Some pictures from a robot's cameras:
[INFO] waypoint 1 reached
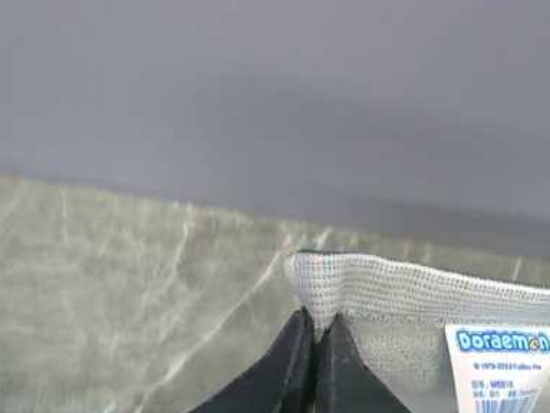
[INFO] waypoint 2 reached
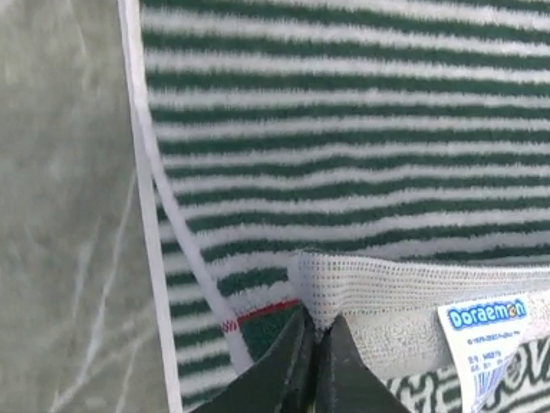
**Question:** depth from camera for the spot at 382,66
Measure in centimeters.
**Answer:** about 31.2 centimeters

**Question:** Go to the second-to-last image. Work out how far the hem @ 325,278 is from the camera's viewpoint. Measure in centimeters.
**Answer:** about 14.4 centimeters

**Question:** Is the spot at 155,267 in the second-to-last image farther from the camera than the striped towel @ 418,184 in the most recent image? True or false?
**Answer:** true

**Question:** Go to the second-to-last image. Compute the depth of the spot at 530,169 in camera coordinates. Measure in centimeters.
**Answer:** about 33.3 centimeters

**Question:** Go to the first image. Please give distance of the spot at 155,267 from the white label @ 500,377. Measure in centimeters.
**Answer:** about 28.8 centimeters

